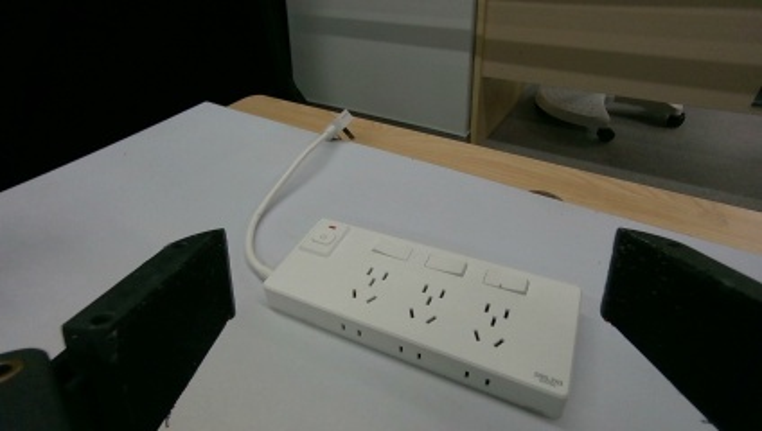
The actual length of the power strip is close to eight inches.
From where the picture was taken, the power strip is about ten inches away.
